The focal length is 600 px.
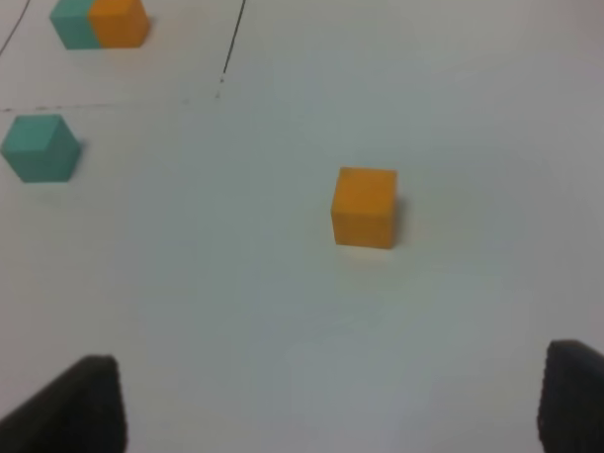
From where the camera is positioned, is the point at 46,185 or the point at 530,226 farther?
the point at 46,185

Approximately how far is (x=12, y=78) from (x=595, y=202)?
1.731ft

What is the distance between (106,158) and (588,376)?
18.26 inches

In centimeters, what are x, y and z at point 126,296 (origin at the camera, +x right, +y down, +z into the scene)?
(-12.1, 4.8, 41.9)

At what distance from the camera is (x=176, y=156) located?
49.8 cm

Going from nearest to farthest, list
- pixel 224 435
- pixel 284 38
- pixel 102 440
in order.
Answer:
pixel 102 440, pixel 224 435, pixel 284 38

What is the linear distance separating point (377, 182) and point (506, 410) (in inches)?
6.36

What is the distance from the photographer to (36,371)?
390 mm

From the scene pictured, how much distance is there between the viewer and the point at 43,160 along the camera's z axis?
47.8 centimetres

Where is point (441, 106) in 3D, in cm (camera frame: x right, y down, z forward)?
(11.6, -10.0, 50.3)

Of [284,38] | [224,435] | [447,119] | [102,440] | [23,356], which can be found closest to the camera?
[102,440]

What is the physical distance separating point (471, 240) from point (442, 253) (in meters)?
0.02

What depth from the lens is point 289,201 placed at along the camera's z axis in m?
0.46

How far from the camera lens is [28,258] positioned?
448 mm

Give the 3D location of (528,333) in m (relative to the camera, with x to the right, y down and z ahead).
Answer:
(0.138, 0.066, 0.370)

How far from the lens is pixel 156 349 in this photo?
391 millimetres

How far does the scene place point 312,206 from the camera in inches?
17.76

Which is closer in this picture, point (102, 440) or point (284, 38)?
point (102, 440)

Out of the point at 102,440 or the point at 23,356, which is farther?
the point at 23,356

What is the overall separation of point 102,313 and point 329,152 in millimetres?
209

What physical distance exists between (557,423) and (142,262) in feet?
1.19

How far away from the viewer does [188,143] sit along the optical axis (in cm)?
50.7

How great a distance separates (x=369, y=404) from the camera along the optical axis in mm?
353
